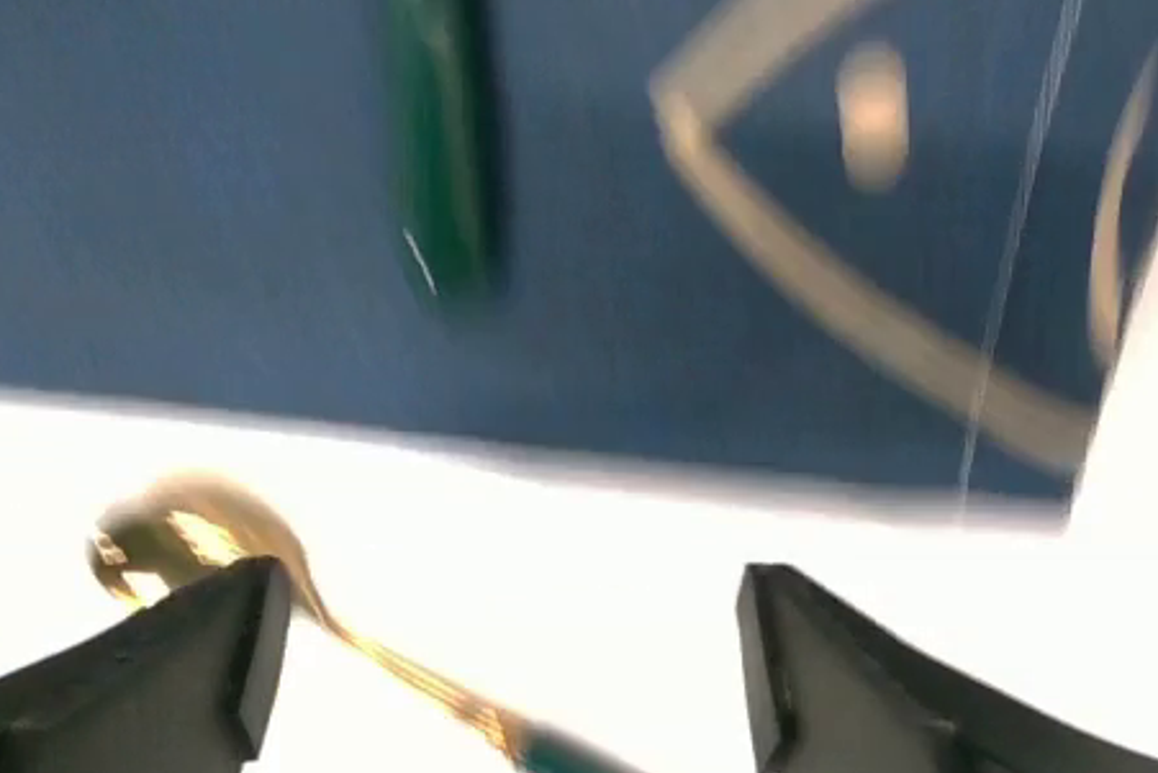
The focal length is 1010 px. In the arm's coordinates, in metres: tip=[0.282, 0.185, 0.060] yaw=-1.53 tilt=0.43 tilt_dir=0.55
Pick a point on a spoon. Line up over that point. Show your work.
Spoon: at (193, 525)
Going straight down, the gripper lands at: (573, 443)
Offset right in the image ≈ -0.081 m
Offset up in the image ≈ -0.026 m
Image right, in the arm's axes = (cos(yaw), sin(yaw)) = (cos(-1.53), sin(-1.53)) = (0.041, -0.999)
Image up, in the arm's axes = (-sin(yaw), cos(yaw)) = (0.999, 0.041)
Move = offset right × image right + offset up × image up = -0.081 × (0.041, -0.999) + (-0.026) × (0.999, 0.041) = (-0.029, 0.080) m
Target = tip + move = (0.282, 0.185) + (-0.029, 0.080) = (0.253, 0.265) m
Length of the move = √((-0.029)² + 0.080²) = 0.085 m
Lined up already (within 0.02 m)? 0.085 ≥ 0.02, so no
